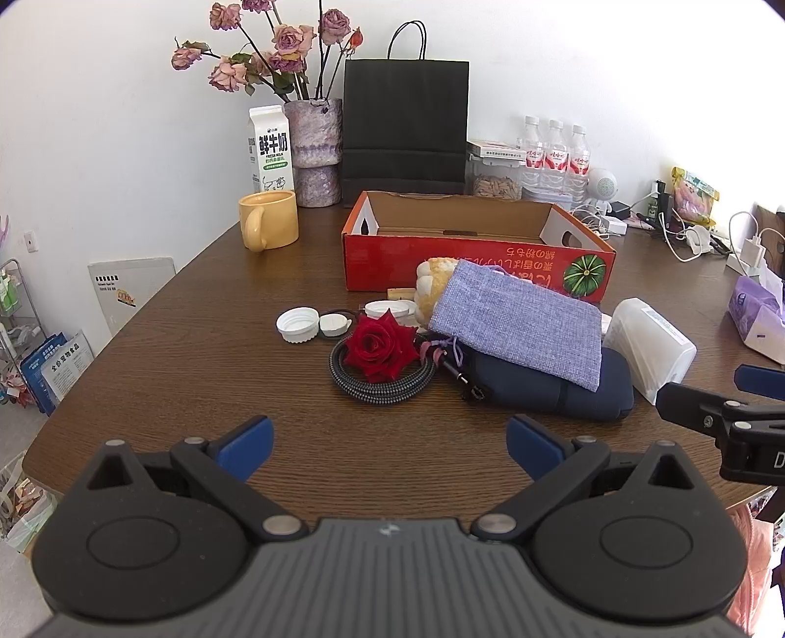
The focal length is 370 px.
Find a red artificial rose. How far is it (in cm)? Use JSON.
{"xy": [380, 346], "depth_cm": 28.3}
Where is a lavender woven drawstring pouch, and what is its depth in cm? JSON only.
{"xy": [513, 320], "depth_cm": 28.3}
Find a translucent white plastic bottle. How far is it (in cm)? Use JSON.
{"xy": [530, 143], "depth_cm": 71.9}
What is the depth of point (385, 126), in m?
0.658
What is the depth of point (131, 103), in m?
0.685
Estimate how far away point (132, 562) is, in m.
0.039
